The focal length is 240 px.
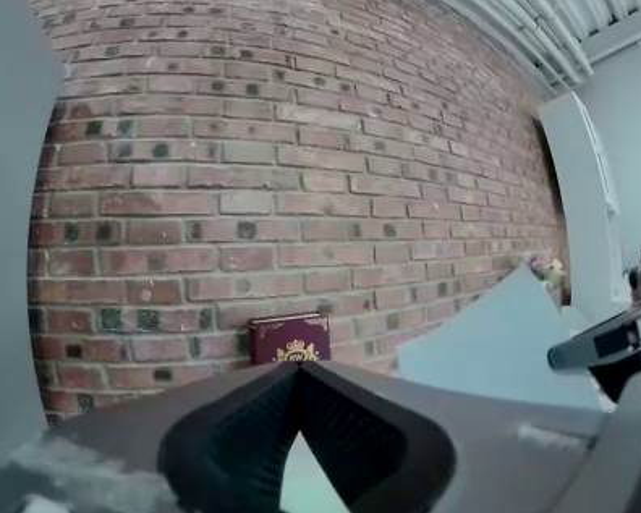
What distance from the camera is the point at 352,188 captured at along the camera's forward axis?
0.58m

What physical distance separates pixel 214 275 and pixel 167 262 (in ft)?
0.32

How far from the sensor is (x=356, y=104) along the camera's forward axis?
60.5 cm

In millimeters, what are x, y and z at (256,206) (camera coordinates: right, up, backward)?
(-133, 105, -490)

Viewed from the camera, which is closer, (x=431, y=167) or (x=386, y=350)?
(x=386, y=350)

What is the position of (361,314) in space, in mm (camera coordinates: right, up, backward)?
(99, -139, -578)

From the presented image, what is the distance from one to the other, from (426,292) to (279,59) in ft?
2.46

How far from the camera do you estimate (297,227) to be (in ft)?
1.72

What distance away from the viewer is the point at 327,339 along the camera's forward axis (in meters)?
0.49

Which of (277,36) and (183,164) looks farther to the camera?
(277,36)

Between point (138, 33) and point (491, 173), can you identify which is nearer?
point (138, 33)

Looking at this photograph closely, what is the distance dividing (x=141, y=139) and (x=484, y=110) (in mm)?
1275

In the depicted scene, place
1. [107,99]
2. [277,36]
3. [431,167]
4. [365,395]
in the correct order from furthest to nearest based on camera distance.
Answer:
1. [431,167]
2. [277,36]
3. [107,99]
4. [365,395]

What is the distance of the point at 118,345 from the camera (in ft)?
1.21

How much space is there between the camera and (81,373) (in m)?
0.33

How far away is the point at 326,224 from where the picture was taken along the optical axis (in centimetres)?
55.1

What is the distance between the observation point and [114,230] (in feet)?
1.23

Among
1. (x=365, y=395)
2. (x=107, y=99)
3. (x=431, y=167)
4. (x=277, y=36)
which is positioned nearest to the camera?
(x=365, y=395)

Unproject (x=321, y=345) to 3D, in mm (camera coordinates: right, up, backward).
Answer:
(4, -180, -483)

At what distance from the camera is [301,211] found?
528 mm

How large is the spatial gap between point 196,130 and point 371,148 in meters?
0.44

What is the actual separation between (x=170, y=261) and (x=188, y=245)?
0.155ft

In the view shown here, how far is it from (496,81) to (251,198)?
57.10 inches
